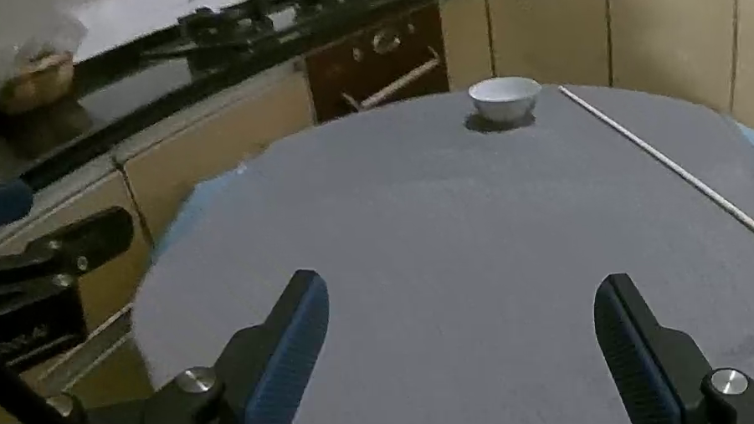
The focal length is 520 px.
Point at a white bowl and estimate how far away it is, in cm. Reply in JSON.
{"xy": [500, 99], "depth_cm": 81.0}
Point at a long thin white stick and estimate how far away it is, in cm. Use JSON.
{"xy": [566, 91], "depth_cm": 95.4}
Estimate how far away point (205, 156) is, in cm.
76.0
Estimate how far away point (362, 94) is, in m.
1.136
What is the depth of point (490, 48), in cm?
184.6
